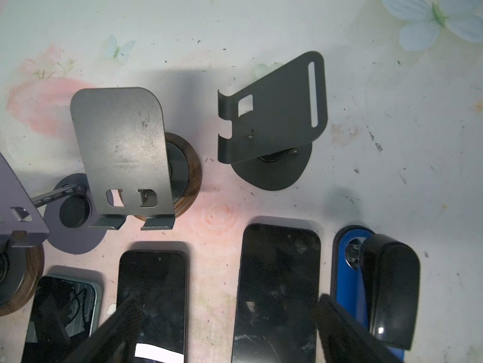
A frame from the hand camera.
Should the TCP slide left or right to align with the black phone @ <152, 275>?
It's left for the black phone @ <152, 275>.

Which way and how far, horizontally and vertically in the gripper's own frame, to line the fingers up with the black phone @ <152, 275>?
You'd move 2.8 inches left and 3.0 inches down.

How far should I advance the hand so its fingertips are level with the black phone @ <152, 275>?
3.4 inches from the fingertips.

